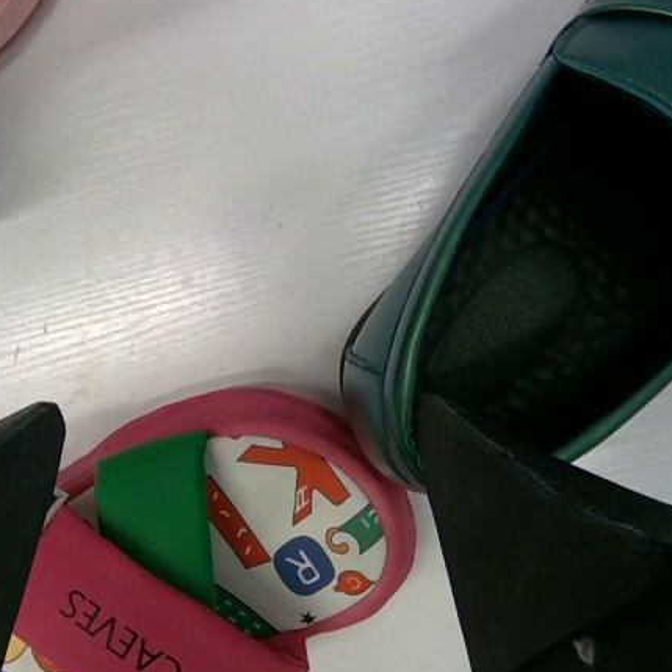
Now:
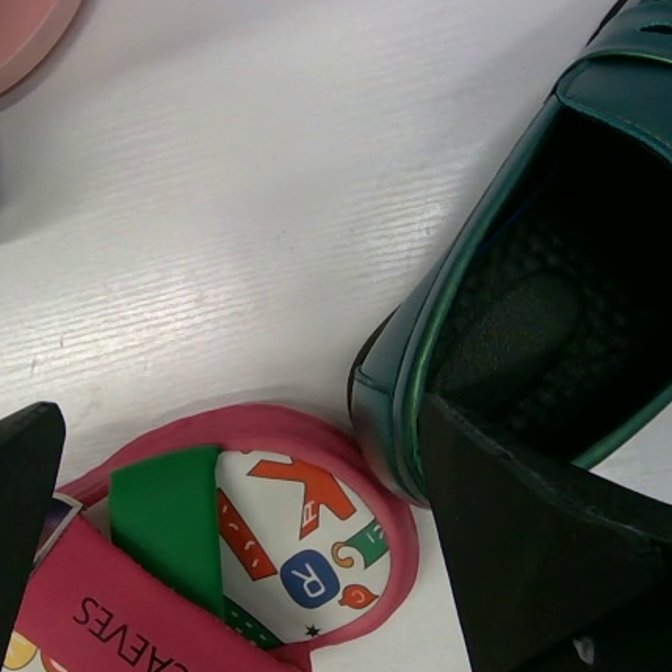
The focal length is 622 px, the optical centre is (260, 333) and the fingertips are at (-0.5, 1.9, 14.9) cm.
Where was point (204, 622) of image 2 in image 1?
[195, 613]
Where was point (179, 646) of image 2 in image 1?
[169, 638]
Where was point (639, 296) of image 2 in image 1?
[642, 268]
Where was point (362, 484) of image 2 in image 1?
[356, 468]
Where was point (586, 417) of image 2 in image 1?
[586, 395]
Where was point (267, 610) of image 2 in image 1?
[260, 598]
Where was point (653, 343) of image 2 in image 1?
[657, 317]
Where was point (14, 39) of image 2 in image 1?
out of view
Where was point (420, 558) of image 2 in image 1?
[417, 542]
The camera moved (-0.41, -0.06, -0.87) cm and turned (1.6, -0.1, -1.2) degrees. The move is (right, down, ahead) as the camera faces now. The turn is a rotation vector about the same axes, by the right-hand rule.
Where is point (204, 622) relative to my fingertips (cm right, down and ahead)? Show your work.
In image 1: (195, 613)
Lens distortion: small
Corrected for the turn = (195, 613) rotated by (-1.6, 0.1, 1.2) degrees = (189, 633)
Disparity in x = 189 - 204 = -15 px
Pixels from centre = 189 - 260 = -71 px
Depth = (focal length * move right - pixels from centre * move ahead) / disparity = (622 * (-0.41) - (-71) * (-0.87)) / (-15) = (-255.02 - 61.77) / (-15) = -316.79 / (-15) = 21.1 cm
Right of the camera = (x - centre x) * depth / focal length = (204 - 260) * 21.1 / 622 = -1.9 cm
Down from the camera = (y - centre y) * depth / focal length = (622 - 333) * 21.1 / 622 = 9.8 cm
From the fingertips = (right, down, depth) - fingertips = (-1.9, 9.8, 21.1) - (-0.5, 1.9, 14.9) = (-1.4, 7.9, 6.2) cm
Is that point where the fingertips would close? no
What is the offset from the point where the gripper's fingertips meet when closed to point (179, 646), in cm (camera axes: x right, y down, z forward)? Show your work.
In image 1: (169, 638)
Lens distortion: small
Corrected for the turn = (169, 638) rotated by (-1.6, 0.1, 1.2) degrees = (162, 658)
Disparity in x = 162 - 179 = -17 px
Pixels from centre = 162 - 260 = -98 px
Depth = (focal length * move right - pixels from centre * move ahead) / disparity = (622 * (-0.41) - (-98) * (-0.87)) / (-17) = (-255.02 - 85.26) / (-17) = -340.28 / (-17) = 20.0 cm
Right of the camera = (x - centre x) * depth / focal length = (179 - 260) * 20.0 / 622 = -2.6 cm
Down from the camera = (y - centre y) * depth / focal length = (646 - 333) * 20.0 / 622 = 10.1 cm
From the fingertips = (right, down, depth) - fingertips = (-2.6, 10.1, 20.0) - (-0.5, 1.9, 14.9) = (-2.1, 8.2, 5.1) cm
Is that point where the fingertips would close? no
